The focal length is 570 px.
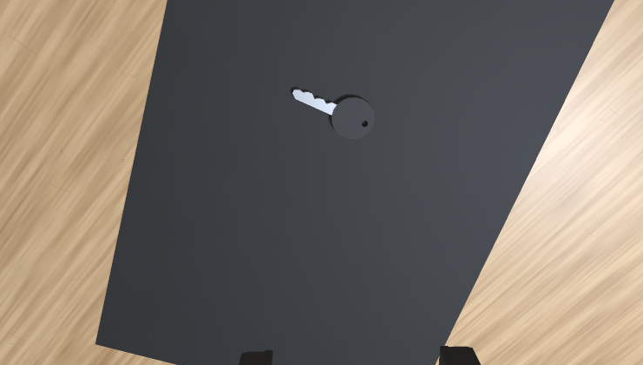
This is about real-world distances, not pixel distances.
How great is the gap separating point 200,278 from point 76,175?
0.109 m

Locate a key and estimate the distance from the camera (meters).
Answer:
[343,113], 0.351 meters

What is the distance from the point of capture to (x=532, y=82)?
1.147 ft

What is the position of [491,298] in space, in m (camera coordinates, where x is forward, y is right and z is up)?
(0.407, 0.122, -0.083)

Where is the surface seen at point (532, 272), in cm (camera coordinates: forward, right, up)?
(40.0, 14.8, -6.3)

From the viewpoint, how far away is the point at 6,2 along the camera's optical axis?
32.8 cm

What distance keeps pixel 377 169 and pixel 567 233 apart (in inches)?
5.50

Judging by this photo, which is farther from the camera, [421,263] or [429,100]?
[421,263]

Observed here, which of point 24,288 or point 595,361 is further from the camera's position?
point 595,361

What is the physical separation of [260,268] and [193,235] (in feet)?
0.172

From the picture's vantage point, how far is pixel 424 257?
394mm

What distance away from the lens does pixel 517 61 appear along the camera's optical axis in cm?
34.5

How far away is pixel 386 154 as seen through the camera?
0.366 meters

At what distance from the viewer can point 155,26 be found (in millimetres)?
335

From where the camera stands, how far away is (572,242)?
0.392m

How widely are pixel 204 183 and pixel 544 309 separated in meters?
0.259

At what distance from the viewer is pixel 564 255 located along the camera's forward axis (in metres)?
0.395

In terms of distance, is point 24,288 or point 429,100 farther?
point 24,288
